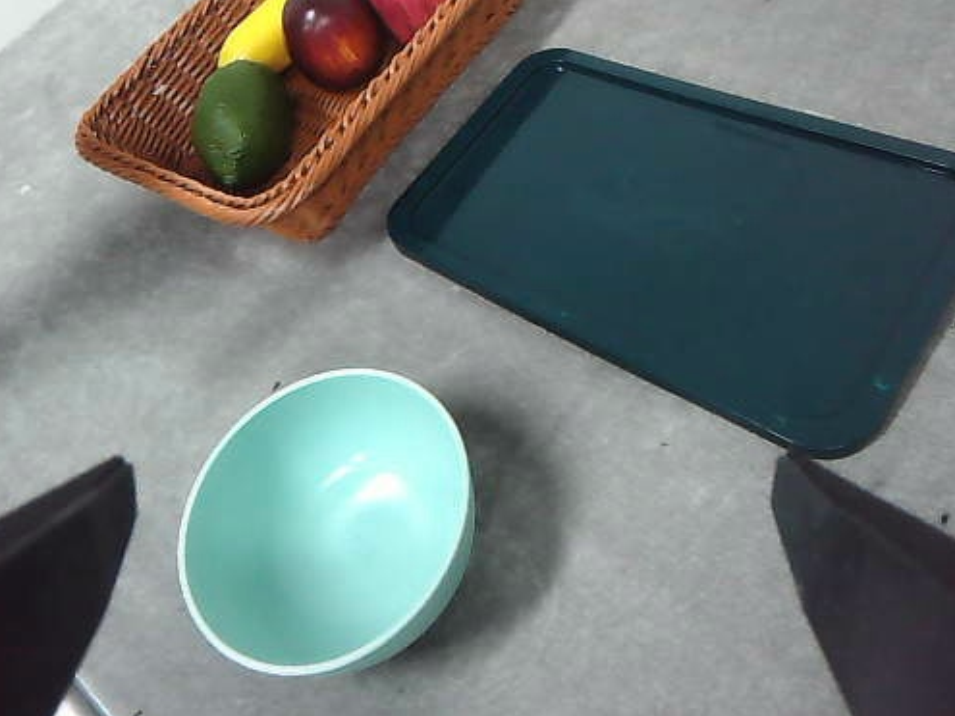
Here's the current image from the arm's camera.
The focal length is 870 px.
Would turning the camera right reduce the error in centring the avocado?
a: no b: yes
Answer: a: no
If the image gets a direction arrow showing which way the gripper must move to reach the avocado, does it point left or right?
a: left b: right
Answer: a: left
